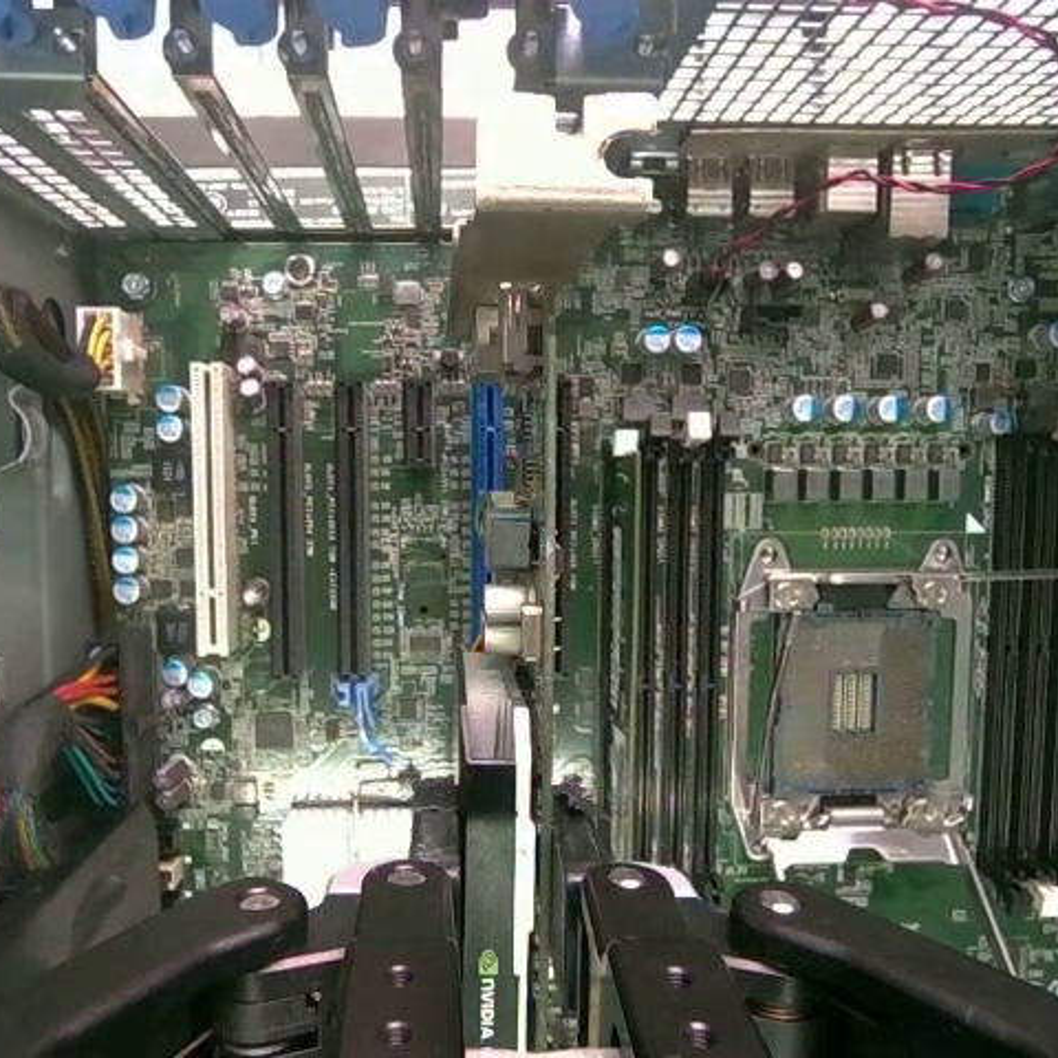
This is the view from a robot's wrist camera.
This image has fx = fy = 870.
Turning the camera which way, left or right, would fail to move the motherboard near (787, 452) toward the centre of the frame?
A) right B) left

B

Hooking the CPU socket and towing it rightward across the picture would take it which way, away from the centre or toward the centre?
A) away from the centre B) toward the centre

A

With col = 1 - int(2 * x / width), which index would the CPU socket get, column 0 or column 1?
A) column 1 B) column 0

B

